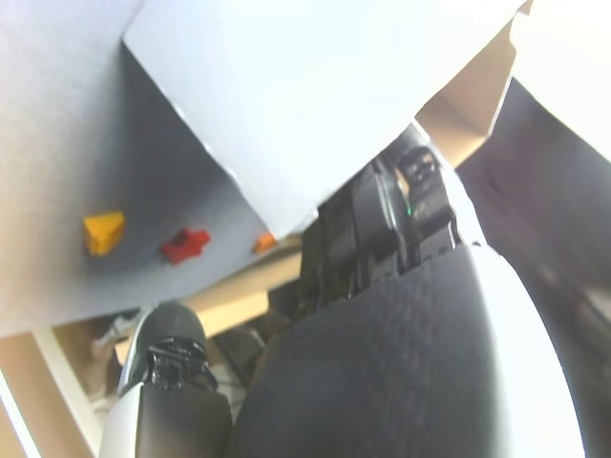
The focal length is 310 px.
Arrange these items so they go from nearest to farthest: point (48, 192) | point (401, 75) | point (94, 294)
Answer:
1. point (401, 75)
2. point (48, 192)
3. point (94, 294)

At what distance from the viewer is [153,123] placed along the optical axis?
243mm

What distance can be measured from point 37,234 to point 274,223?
0.795 ft

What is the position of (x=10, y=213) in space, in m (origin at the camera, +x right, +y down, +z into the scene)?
(-0.232, -0.022, 0.224)

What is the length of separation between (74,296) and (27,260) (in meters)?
0.098

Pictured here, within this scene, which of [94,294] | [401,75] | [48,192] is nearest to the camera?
[401,75]

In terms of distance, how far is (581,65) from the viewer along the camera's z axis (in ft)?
1.018

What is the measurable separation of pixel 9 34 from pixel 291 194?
0.543ft

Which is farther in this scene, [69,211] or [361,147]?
[69,211]

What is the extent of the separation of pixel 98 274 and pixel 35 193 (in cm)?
14.9

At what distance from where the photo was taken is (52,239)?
270mm

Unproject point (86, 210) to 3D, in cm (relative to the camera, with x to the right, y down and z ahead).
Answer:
(-20.7, -2.9, 26.8)

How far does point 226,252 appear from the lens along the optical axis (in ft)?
1.694

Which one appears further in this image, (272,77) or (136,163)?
(136,163)

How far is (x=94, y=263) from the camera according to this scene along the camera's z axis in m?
0.332

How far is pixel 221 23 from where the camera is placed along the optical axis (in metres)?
0.153

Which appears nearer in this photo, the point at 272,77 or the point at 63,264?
the point at 272,77

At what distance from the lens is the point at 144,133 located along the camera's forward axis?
24.5cm

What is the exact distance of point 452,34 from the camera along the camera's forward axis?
114 mm

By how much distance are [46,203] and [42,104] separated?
0.089m

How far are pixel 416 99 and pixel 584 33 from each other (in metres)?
0.297

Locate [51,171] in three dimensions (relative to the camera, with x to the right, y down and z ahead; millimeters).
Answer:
(-197, -52, 220)

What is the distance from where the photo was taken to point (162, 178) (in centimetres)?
29.6
